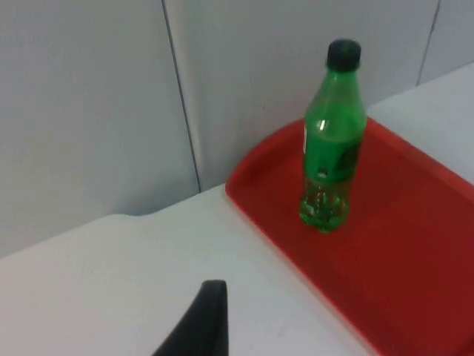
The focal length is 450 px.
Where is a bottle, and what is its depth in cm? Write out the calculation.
Position in the image: (335, 118)
Edges: (304, 129), (360, 140)
Size in pixels = sqrt((360 - 304)**2 + (140 - 129)**2) = 57 px
Real size ~ 5.7 cm
Depth = focal length * real size / size in pixels = 450 * 5.7 / 57 = 45.0 cm
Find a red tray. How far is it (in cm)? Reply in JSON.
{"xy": [394, 270], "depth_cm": 52.6}
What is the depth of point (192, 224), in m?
0.594
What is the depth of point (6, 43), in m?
0.408
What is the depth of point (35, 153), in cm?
49.9
